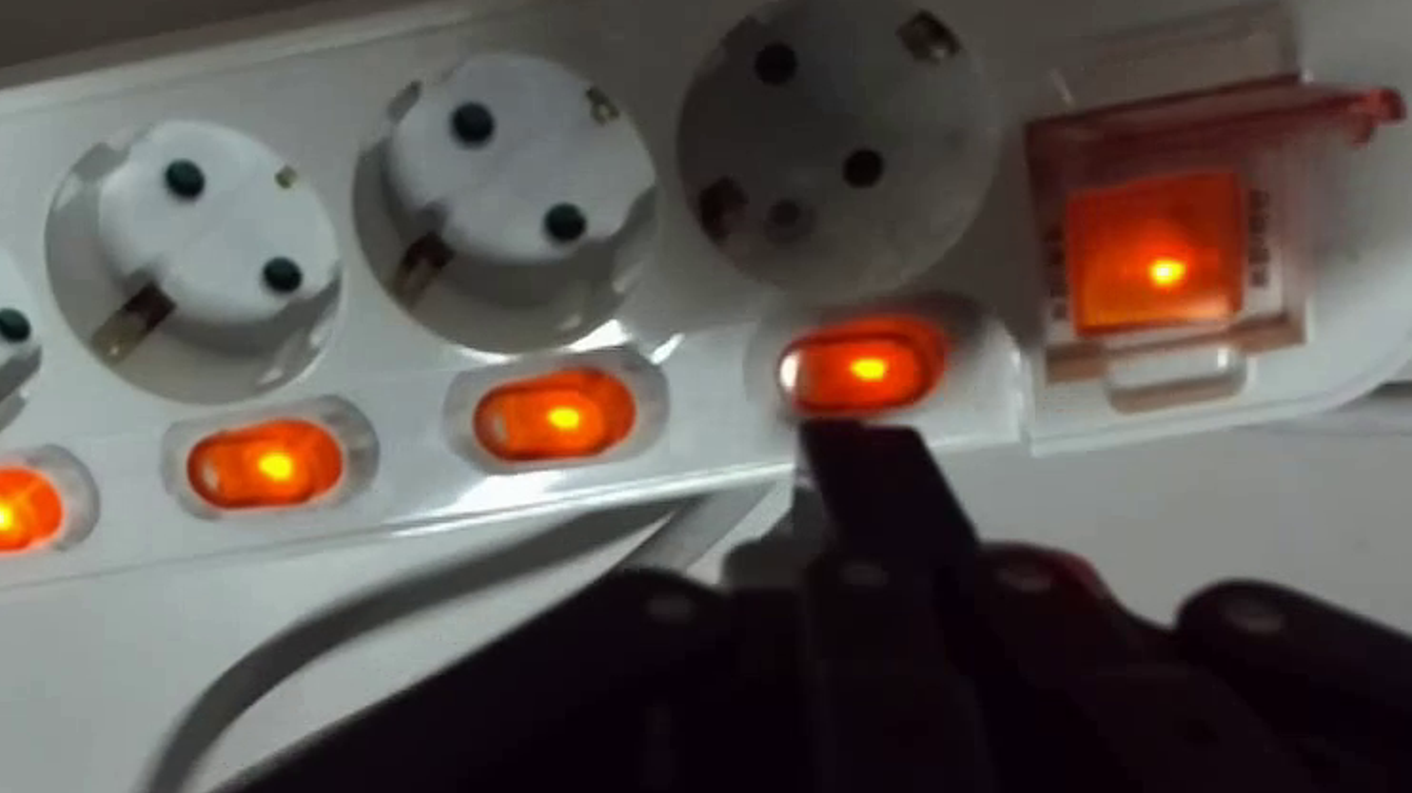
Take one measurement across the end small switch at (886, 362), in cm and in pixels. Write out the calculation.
True size ≈ 2.3 cm
Endpoints: (783, 387), (949, 347)
Size in the image = √((949 - 783)² + (387 - 347)²) = 171 px
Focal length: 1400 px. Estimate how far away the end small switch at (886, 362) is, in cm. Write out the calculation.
Depth = focal length × true size / size in the image = 1400 × 2.3 / 171 = 18.8 cm
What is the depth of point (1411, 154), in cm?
17.0
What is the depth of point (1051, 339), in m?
0.185
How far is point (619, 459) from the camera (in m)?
0.195
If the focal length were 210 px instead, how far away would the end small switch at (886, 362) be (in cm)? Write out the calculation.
Depth = focal length × true size / size in the image = 210 × 2.3 / 171 = 2.8 cm
